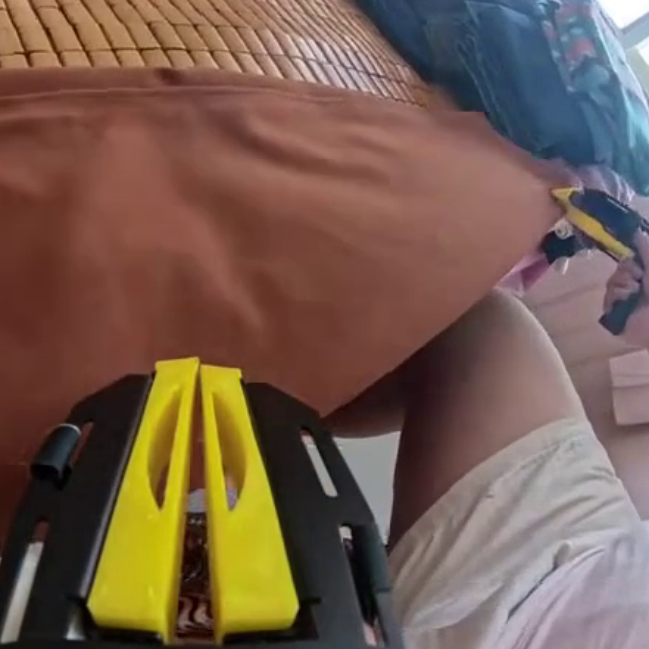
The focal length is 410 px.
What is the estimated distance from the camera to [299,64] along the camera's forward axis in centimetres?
44.1

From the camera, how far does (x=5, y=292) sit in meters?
0.174

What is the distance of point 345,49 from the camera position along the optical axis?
532mm

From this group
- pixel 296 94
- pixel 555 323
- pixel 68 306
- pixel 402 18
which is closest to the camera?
pixel 68 306

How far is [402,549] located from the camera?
0.315 m

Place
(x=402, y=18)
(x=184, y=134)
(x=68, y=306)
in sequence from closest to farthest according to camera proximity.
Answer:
(x=68, y=306) < (x=184, y=134) < (x=402, y=18)

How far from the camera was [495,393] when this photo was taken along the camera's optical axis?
40.4 cm

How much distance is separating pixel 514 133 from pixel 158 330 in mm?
687

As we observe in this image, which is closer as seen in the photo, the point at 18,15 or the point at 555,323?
the point at 18,15

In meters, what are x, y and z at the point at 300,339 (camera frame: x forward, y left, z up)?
(0.295, 0.016, -0.010)

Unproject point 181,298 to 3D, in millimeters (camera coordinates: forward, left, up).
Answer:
(242, 86, 17)

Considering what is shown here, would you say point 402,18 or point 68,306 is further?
point 402,18

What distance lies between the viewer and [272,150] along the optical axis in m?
0.328

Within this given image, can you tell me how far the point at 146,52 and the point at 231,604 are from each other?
411 millimetres

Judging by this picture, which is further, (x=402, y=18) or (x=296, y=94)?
(x=402, y=18)

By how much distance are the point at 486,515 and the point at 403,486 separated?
0.111 m

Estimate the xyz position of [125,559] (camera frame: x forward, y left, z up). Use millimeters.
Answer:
(58, 32, -41)

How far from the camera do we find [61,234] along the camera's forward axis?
7.88 inches

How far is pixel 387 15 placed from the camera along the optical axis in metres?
0.636

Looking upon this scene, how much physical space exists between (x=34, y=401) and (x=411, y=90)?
66.8 centimetres

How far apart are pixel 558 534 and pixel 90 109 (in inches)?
17.74

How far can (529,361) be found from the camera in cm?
43.2

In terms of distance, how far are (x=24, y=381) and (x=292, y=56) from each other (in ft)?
1.485
